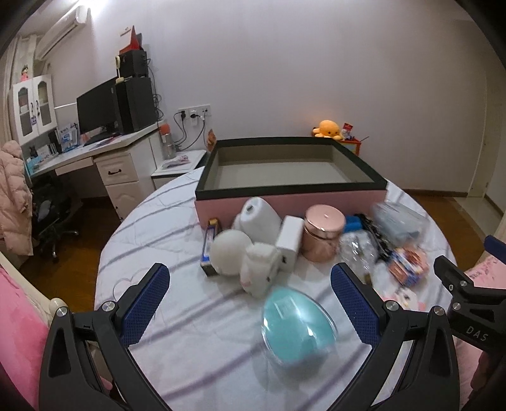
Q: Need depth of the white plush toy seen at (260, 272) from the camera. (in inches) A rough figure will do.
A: 6 inches from the camera.
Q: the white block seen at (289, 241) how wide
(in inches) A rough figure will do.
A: That'd be about 1 inch.
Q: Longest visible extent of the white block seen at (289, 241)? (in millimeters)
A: Roughly 62 millimeters.
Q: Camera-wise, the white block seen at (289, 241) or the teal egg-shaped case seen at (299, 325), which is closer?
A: The closer one is the teal egg-shaped case.
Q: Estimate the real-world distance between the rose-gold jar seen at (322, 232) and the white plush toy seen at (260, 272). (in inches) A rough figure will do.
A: It's about 3 inches.
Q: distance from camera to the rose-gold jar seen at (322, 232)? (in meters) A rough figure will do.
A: The rose-gold jar seen at (322, 232) sits about 0.19 meters away.
